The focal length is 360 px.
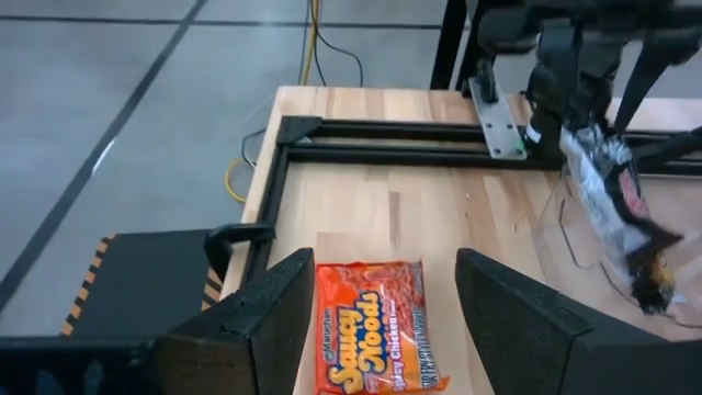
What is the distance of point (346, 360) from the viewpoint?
12.18 inches

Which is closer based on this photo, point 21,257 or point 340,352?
point 340,352

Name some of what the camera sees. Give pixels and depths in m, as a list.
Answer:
- red packet [371, 328]: 0.326 m

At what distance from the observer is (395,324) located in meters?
0.326

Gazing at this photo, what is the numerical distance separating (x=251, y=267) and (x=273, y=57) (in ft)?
6.937

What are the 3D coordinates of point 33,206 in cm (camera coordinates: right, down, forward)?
(-135.2, 2.5, 148.3)

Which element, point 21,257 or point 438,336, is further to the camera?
point 21,257

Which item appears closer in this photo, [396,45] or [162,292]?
[162,292]

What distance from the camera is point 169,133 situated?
1.775 metres

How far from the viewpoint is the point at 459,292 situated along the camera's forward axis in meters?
0.104

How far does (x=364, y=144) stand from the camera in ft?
1.711

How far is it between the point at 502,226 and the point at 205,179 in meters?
1.428

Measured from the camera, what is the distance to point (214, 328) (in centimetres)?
6.1

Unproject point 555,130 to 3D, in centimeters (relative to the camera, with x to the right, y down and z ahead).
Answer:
(26.5, -9.3, 46.4)

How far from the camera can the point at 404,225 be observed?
43.8cm

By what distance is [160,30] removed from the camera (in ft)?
7.953

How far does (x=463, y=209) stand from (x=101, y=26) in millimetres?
2988

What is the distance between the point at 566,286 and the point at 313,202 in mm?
310
